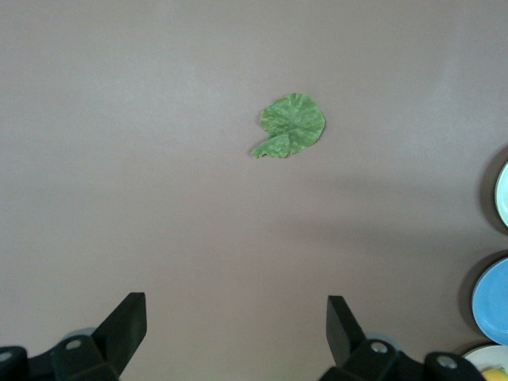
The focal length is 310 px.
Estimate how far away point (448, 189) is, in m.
0.578
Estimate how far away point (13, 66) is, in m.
0.591
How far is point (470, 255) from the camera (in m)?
0.597
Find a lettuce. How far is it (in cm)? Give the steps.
Pixel: (291, 126)
Edges: (271, 103), (296, 152)
Size in the image = √((296 − 271)² + (152 − 103)²) = 55 px
True size ≈ 10.3 cm
Distance from the camera = focal length × true size ÷ size in the image = 310 × 10.3 ÷ 55 = 58.1 cm
